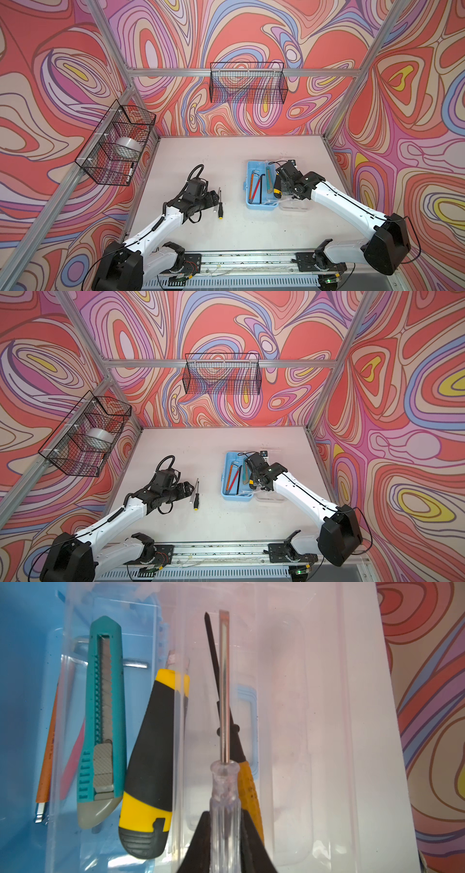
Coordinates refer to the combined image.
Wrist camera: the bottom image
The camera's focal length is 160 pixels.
Q1. Distance, the teal utility knife seen at (104, 713) to the black-and-yellow knife seen at (151, 758)? Report lengths in inches.
A1. 2.0 inches

Q2. What's the overall length of the teal utility knife seen at (104, 713)? Report lengths in inches.
A2. 6.2 inches

Q3. If you measured from the camera, would the teal utility knife seen at (104, 713) or the orange-handled screwdriver seen at (249, 791) be closer?
A3. the orange-handled screwdriver

Q4. Report the depth value at the black-and-yellow knife seen at (151, 758). Report lengths in inches.
A4. 5.1 inches

